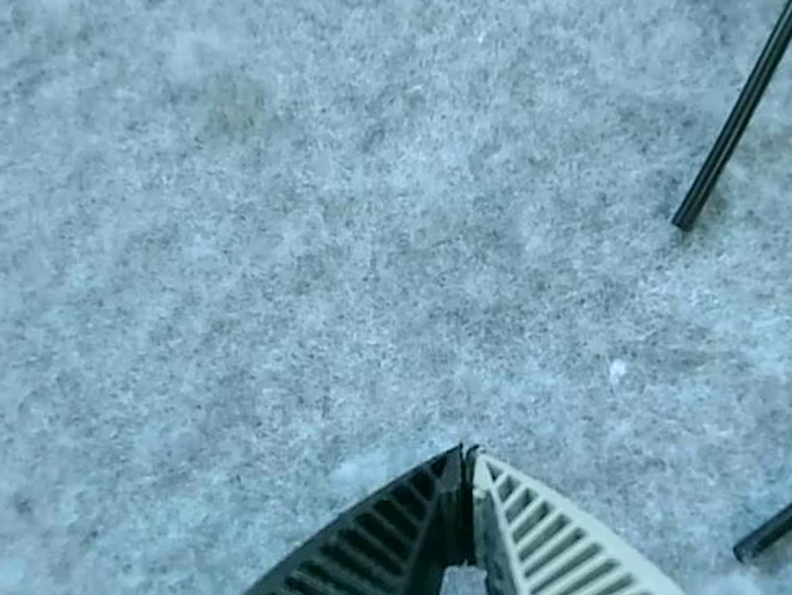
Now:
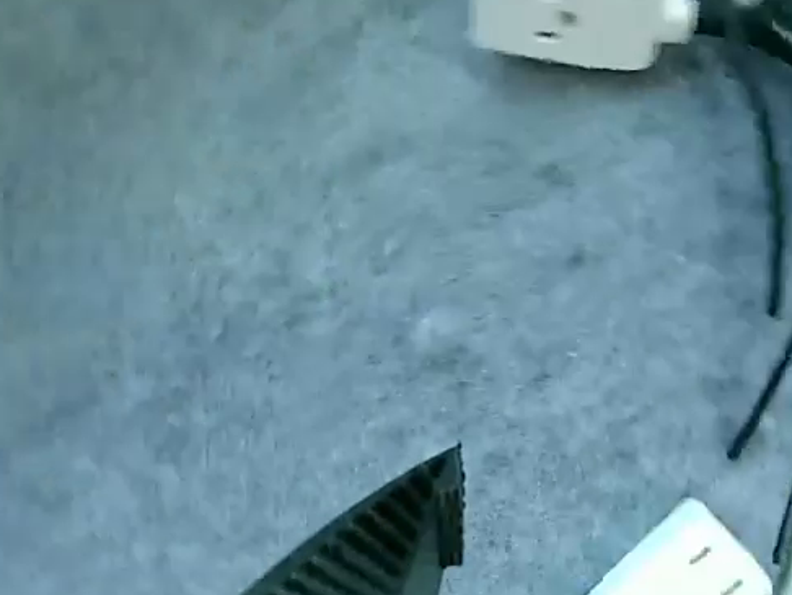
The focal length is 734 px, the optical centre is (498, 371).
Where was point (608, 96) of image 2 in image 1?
out of view
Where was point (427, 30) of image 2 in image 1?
out of view
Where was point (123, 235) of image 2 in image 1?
out of view
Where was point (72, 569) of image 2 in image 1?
out of view
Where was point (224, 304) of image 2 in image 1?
out of view
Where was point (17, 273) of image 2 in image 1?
out of view
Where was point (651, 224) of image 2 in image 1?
out of view
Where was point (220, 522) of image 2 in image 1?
out of view
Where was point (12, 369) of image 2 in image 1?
out of view
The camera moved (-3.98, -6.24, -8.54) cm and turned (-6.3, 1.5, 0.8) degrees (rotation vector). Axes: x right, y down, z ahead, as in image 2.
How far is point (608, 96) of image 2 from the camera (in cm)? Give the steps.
Match in image 1: out of view, so can't triangulate
Depth ≈ 21.1 cm
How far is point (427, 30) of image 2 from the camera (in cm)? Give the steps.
Match in image 1: out of view, so can't triangulate
Depth ≈ 21.9 cm
